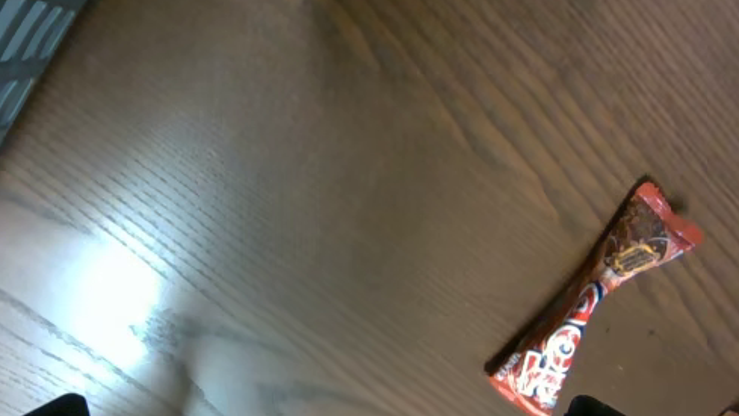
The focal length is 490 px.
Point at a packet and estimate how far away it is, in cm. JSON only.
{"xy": [647, 235], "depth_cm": 32.8}
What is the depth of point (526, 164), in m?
0.32
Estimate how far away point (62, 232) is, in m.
0.30
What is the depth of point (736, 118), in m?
0.33
